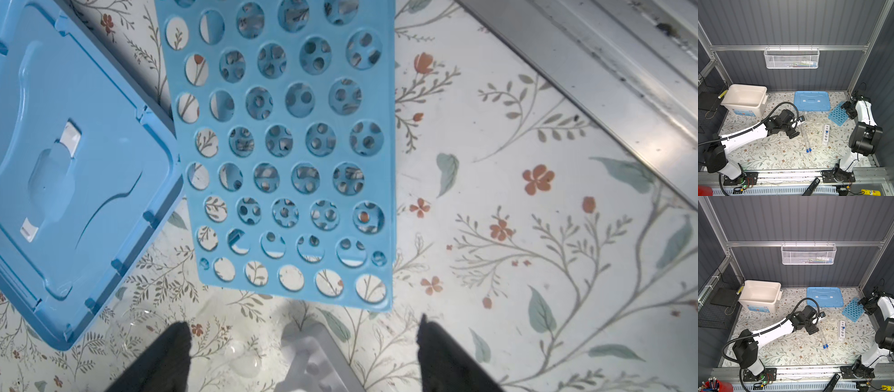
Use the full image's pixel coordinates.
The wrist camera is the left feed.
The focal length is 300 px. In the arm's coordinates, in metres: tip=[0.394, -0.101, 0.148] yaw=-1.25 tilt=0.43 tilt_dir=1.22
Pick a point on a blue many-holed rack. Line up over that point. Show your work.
Blue many-holed rack: at (280, 108)
Where the gripper would land: (348, 235)
Offset right in the picture: about -0.037 m
Offset up in the picture: about 0.064 m
Picture right, in the arm's axes = (cos(yaw), sin(yaw)) = (cos(-1.25), sin(-1.25)) = (0.315, -0.949)
Picture up, in the arm's axes = (-sin(yaw), cos(yaw)) = (0.949, 0.315)
Move = offset right * picture right + offset up * picture up = -0.037 * (0.315, -0.949) + 0.064 * (0.949, 0.315) = (0.049, 0.055) m
Goal = tip + move = (0.394, -0.101) + (0.049, 0.055) = (0.443, -0.046) m
Length of the move = sqrt(0.049^2 + 0.055^2) = 0.074 m
Already lined up (within 0.02 m)? 0.074 >= 0.02, so no
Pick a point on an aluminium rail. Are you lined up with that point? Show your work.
Aluminium rail: at (590, 19)
Where the gripper would land: (348, 235)
Offset right in the picture: about 0.122 m
Offset up in the picture: about 0.109 m
Picture right, in the arm's axes = (cos(yaw), sin(yaw)) = (cos(-1.25), sin(-1.25)) = (0.315, -0.949)
Picture up, in the arm's axes = (-sin(yaw), cos(yaw)) = (0.949, 0.315)
Move = offset right * picture right + offset up * picture up = 0.122 * (0.315, -0.949) + 0.109 * (0.949, 0.315) = (0.142, -0.081) m
Goal = tip + move = (0.394, -0.101) + (0.142, -0.081) = (0.536, -0.182) m
Length of the move = sqrt(0.142^2 + (-0.081)^2) = 0.163 m
Lined up (within 0.02 m)? 0.163 >= 0.02, so no
